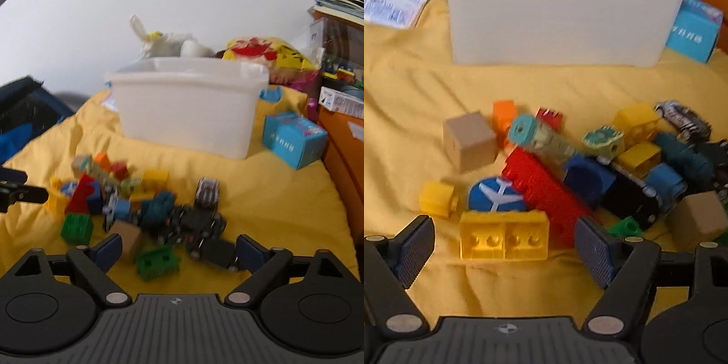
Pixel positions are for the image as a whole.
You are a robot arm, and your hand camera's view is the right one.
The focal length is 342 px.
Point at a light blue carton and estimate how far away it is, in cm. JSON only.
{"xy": [694, 34], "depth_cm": 36.8}
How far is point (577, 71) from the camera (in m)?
0.329
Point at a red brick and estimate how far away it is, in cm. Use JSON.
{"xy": [546, 187], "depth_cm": 20.0}
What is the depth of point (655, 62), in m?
0.346
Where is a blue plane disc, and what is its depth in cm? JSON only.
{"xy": [498, 196], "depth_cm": 21.0}
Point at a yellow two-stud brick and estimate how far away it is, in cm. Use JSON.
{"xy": [505, 235], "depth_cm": 17.8}
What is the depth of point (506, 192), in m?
0.213
